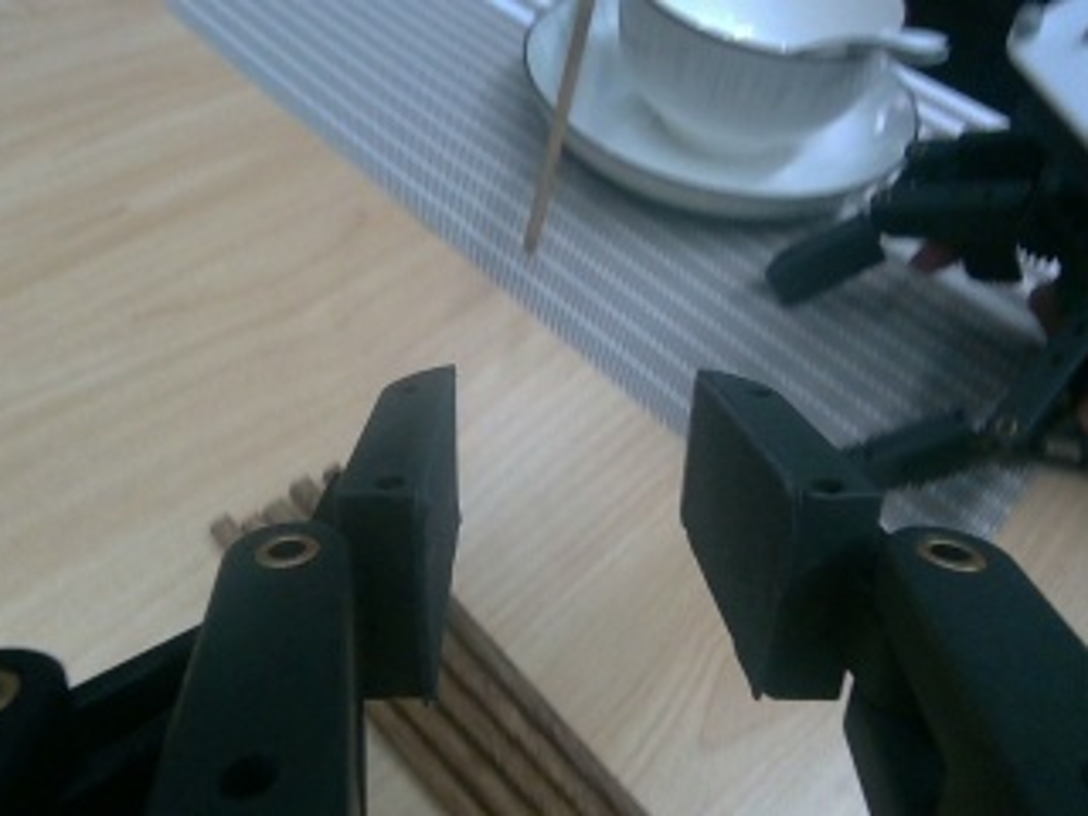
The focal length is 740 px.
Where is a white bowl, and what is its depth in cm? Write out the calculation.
Pixel: (742, 93)
Opposite edges: (634, 78), (875, 78)
Size in pixels = 875 - 634 = 241 px
True size ≈ 9.1 cm
Depth = focal length * true size / size in pixels = 740 * 9.1 / 241 = 27.9 cm
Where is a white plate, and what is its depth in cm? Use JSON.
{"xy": [715, 195], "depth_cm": 28.1}
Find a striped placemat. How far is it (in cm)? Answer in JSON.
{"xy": [399, 76], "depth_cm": 36.2}
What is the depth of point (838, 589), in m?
0.076
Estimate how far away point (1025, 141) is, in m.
0.232
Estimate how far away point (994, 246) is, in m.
0.246
